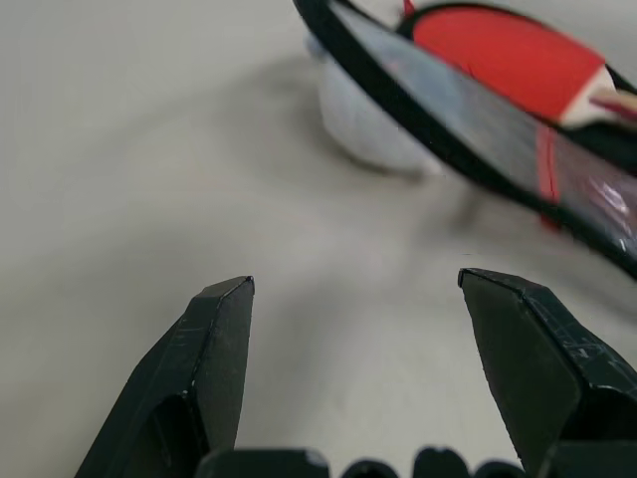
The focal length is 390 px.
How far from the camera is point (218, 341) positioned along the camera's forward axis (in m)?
0.07

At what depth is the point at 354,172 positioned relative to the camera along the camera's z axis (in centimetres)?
22.8

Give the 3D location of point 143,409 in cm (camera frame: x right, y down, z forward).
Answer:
(-2.6, 2.5, 5.7)

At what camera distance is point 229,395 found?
0.249 feet

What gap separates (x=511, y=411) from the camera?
0.258 ft

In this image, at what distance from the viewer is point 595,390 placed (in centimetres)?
5.9

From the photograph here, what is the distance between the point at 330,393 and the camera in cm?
14.5

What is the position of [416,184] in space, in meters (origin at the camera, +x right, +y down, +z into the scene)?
(0.058, -0.033, 0.231)

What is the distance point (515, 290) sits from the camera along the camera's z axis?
0.08 meters

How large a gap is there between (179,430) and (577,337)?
0.223 ft

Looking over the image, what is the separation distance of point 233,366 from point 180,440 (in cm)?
2.0

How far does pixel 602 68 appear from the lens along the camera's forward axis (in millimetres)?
281

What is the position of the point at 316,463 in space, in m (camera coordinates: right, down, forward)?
(0.000, 0.031, 0.053)

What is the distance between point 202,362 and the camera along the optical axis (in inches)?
2.54

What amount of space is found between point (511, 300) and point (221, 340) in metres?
0.06

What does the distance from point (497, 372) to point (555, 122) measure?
23.6 cm

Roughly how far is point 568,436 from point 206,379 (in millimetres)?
61
